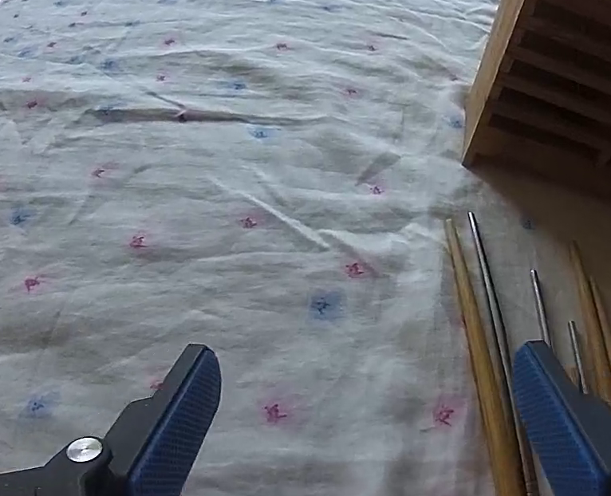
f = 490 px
The spot at column 300, row 388 sits 0.16 metres from the camera.
Between the spot at column 107, row 1 and the spot at column 404, row 364, the greater distance from the camera belongs to the spot at column 107, row 1.
Relative to the camera, the spot at column 0, row 344 sits at a depth of 0.15 metres.
The camera sees the spot at column 248, row 129 at a depth of 0.23 metres.
By my estimate, the spot at column 578, row 306 is 0.19 metres from the camera.
